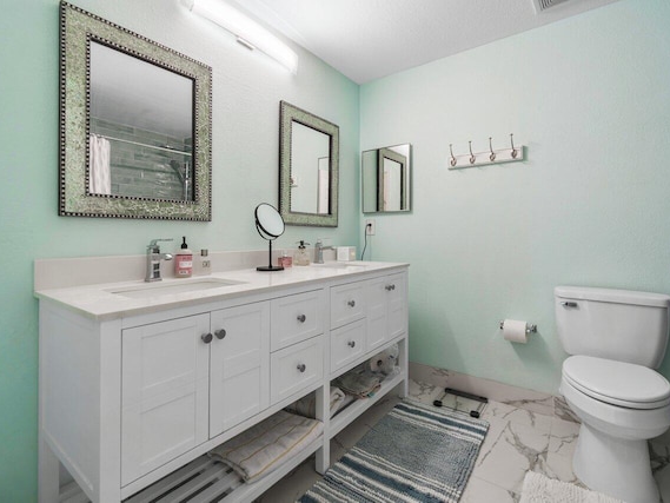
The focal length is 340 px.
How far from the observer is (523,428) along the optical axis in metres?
1.94

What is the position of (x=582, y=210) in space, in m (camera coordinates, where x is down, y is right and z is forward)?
(-0.23, 1.37, 1.96)

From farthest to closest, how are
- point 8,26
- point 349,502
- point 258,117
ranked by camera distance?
point 258,117
point 349,502
point 8,26

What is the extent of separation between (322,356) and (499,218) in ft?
4.81

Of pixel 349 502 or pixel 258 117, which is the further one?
pixel 258 117

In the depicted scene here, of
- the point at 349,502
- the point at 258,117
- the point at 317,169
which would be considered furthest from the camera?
the point at 317,169

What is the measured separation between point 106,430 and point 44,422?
54 centimetres

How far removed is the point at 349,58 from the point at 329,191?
3.01ft

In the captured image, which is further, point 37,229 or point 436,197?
point 436,197

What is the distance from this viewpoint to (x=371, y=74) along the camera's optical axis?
263 cm

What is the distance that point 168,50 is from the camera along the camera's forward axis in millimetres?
1471

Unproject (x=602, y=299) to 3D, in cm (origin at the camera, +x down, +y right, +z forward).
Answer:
(24, 131, 173)

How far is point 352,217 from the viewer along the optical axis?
278 cm

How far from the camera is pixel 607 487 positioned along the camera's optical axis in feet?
4.66

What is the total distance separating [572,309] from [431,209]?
41.0 inches

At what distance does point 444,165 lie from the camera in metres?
2.41

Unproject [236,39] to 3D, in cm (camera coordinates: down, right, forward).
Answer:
(-110, -51, 177)

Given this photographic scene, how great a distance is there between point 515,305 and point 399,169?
1.21 m

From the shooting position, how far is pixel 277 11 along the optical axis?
187cm

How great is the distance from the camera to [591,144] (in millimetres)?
1925

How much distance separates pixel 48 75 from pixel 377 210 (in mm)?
2057

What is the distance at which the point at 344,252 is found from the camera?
7.88 ft
